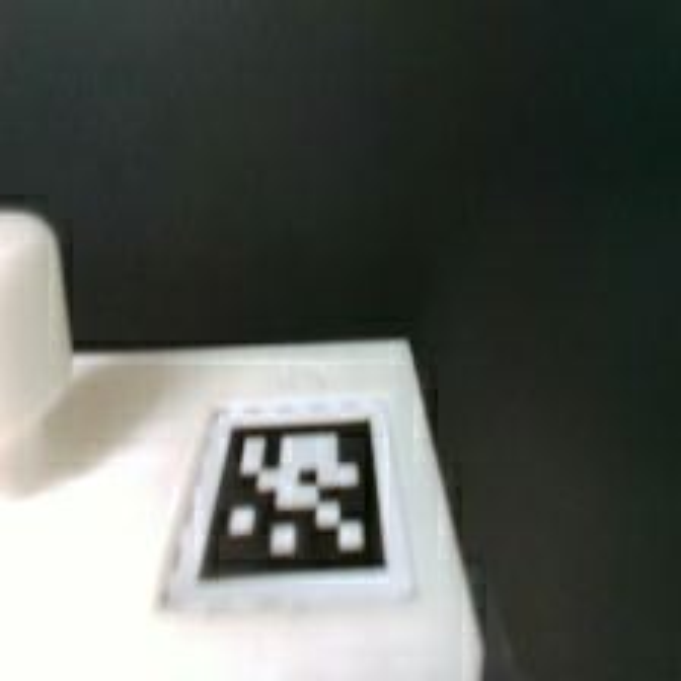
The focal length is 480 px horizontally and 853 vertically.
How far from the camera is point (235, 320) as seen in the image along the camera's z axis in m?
0.107

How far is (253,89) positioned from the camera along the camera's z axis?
0.325 feet

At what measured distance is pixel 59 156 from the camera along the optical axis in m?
0.101

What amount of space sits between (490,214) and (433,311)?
17 mm

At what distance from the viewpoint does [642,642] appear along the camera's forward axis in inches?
4.74

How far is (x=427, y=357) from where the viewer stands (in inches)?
4.26

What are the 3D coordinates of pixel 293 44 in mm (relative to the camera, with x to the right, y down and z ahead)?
(-11, -33, 97)

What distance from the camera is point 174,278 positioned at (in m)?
0.106

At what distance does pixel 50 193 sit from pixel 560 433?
117mm

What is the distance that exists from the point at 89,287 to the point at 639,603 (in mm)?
136

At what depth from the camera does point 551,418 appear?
110 millimetres

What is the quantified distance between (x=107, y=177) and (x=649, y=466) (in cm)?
12.7

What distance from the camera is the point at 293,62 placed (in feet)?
0.322

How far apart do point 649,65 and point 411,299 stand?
54 millimetres

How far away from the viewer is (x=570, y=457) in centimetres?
11.2

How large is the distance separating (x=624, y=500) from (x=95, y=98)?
0.128 meters

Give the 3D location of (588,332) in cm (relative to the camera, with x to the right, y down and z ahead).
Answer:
(5.4, 0.0, 10.7)

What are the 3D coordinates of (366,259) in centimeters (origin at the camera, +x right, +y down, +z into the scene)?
(0.5, -0.9, 10.5)
